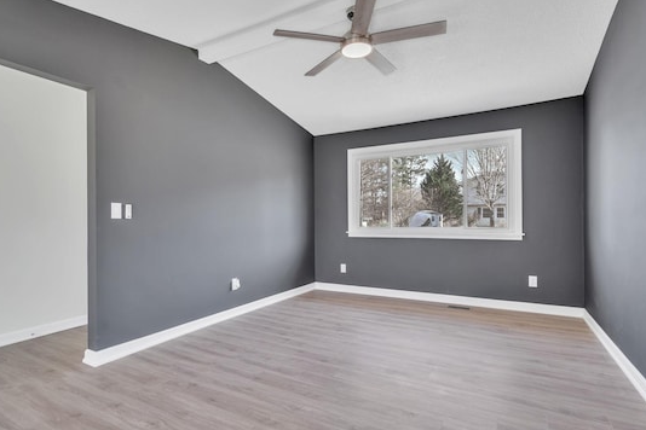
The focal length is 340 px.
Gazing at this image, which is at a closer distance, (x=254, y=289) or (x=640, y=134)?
(x=640, y=134)

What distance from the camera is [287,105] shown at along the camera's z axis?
4.40 meters

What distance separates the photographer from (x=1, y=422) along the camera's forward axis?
5.70 feet

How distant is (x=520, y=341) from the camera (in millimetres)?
2968

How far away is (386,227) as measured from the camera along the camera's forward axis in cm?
487

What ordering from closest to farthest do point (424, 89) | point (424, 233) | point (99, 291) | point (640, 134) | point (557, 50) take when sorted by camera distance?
point (640, 134) → point (99, 291) → point (557, 50) → point (424, 89) → point (424, 233)

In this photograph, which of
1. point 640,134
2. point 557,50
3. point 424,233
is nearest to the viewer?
point 640,134

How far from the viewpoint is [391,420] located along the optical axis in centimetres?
178

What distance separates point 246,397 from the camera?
6.60ft

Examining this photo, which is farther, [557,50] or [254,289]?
[254,289]

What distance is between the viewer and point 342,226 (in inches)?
201

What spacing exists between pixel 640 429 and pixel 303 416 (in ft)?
5.63

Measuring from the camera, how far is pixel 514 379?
2255mm

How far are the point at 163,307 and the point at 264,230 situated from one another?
1.59 meters

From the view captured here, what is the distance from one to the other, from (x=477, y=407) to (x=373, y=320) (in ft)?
5.62

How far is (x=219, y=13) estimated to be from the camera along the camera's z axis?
268cm

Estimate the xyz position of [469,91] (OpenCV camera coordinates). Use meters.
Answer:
(1.58, -1.34, 3.71)

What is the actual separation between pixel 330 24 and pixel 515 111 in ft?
8.36

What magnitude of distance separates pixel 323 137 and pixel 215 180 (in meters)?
2.23

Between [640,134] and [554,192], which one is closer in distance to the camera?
[640,134]

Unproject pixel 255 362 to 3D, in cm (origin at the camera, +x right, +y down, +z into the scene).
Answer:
(-52, 113, 252)

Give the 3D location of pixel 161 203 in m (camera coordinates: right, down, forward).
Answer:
(-1.48, -0.10, 3.02)

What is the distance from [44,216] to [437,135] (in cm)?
455
